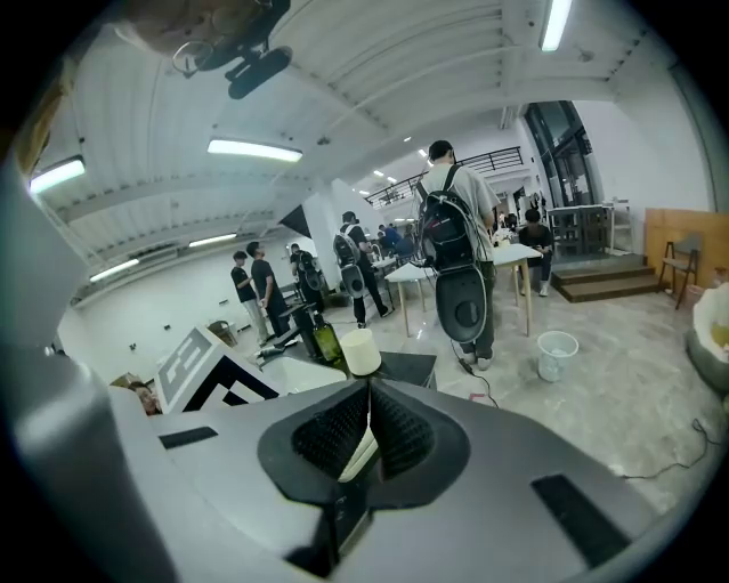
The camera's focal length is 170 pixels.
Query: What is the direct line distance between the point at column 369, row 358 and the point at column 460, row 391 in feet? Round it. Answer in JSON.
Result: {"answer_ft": 4}
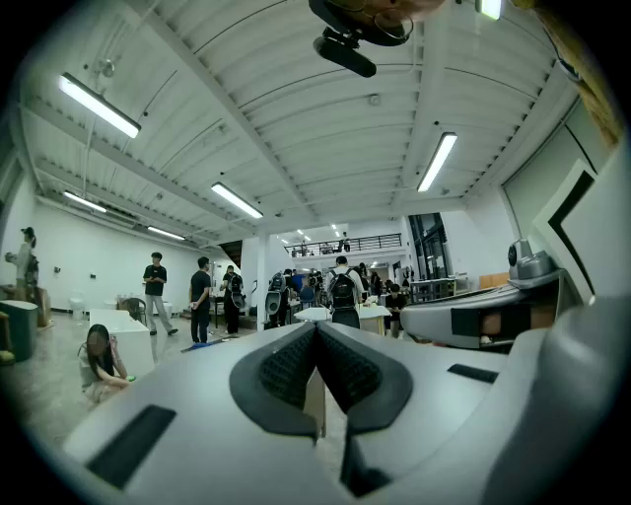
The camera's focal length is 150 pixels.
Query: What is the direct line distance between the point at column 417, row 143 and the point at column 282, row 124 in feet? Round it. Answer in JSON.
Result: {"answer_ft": 6}
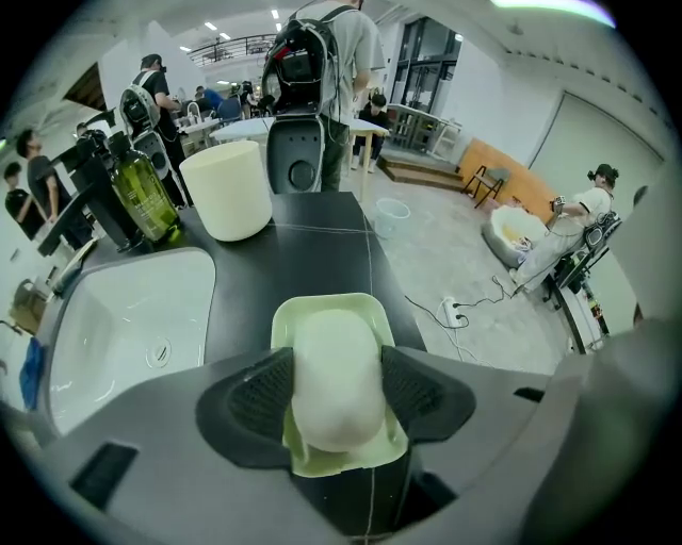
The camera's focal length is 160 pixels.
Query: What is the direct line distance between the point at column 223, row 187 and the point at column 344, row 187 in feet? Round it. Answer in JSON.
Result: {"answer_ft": 7}
